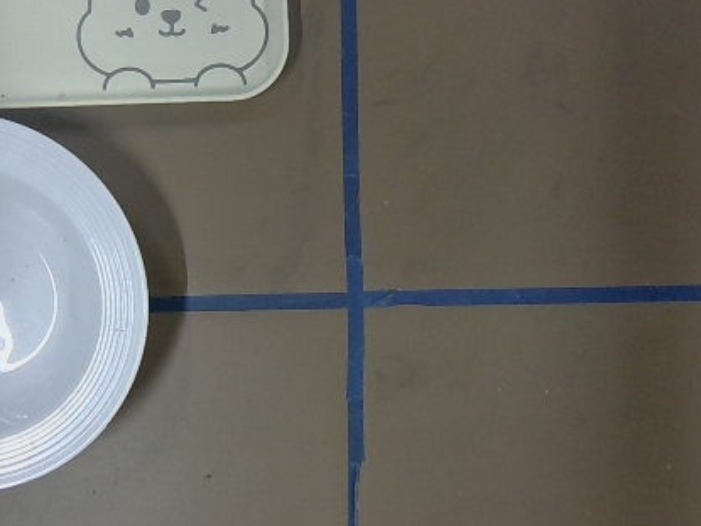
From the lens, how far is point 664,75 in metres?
0.488

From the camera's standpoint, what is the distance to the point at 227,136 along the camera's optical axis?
1.583 ft

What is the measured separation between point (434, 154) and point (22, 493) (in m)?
0.337

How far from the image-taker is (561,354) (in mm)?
495

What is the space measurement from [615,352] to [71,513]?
0.358m

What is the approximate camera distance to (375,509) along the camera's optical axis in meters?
0.497

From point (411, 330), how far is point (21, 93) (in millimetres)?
282

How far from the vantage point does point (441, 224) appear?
48.9 cm

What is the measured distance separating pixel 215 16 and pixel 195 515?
0.311 metres

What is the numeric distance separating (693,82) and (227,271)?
308 mm

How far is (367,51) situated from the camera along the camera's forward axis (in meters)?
0.482

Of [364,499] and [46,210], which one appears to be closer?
[46,210]

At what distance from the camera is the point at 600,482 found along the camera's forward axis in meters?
0.500

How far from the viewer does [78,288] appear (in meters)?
0.472

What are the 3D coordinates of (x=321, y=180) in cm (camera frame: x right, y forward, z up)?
(-1.8, 48.6, 5.1)

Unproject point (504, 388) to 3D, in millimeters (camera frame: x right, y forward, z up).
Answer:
(96, 496, -78)

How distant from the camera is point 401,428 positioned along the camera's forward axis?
495 millimetres

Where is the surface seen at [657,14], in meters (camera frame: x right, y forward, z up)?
(0.186, 0.486, 0.150)

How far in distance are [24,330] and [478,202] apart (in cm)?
29.4
